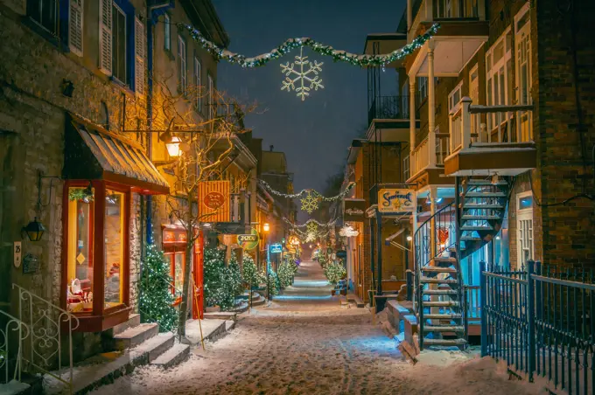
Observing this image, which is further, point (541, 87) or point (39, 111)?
point (541, 87)

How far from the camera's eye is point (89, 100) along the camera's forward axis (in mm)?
10711

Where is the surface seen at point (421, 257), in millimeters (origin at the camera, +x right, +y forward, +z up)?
(3680, 16938, -1782)

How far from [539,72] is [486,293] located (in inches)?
166

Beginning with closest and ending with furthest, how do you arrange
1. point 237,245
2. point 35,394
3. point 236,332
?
point 35,394 → point 236,332 → point 237,245

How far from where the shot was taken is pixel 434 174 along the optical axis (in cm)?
1517

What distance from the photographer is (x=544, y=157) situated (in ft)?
34.4

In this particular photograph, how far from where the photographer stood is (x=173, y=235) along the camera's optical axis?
631 inches

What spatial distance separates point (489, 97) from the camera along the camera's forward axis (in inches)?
574

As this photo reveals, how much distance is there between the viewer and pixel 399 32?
24.1 m

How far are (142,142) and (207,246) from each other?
30.3 ft

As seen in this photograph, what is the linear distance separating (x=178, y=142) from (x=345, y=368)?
591cm

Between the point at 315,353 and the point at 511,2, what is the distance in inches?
357

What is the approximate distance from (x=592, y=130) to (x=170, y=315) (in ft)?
32.9

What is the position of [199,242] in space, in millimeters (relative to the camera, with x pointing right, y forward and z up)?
(-3266, 18906, -1495)

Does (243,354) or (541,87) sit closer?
(541,87)

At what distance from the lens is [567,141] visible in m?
10.5

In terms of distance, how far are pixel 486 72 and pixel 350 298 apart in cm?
1929

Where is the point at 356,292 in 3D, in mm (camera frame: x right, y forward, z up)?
(3579, 34531, -5753)

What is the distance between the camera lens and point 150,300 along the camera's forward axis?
13.3 metres

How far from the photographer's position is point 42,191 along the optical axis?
9047mm

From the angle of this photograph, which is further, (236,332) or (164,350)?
(236,332)

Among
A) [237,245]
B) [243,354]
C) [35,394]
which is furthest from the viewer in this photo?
[237,245]
